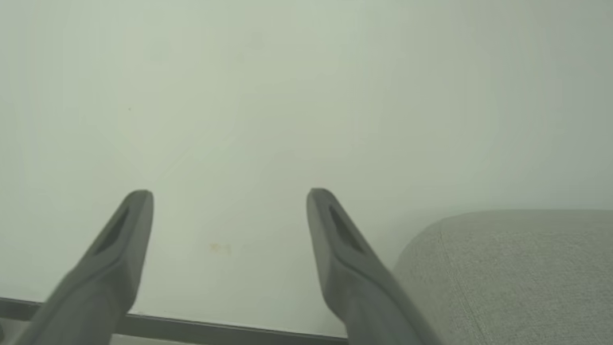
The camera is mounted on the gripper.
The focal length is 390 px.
Operator: Guess how far the surface at [287, 201] is from the lens. No need to be exact. Spell it out.
Robot: twenty-two inches
Operator: Pick the nearer of the surface at [398, 237] and the surface at [576, 312].
Robot: the surface at [576, 312]
Operator: Estimate the distance from the camera to the surface at [565, 56]. No need to be exact. Spell it out.
Robot: eighteen inches
Operator: The surface at [109, 104] is how far from the camera? No need to be exact. Spell it out.
Robot: twenty inches
Operator: What's the range from the camera to the surface at [544, 64]? No need to be exact. Spell it out.
Robot: eighteen inches
Operator: Tell me if the surface at [218, 158] is beyond 14 inches from the camera. True or false?
Robot: true
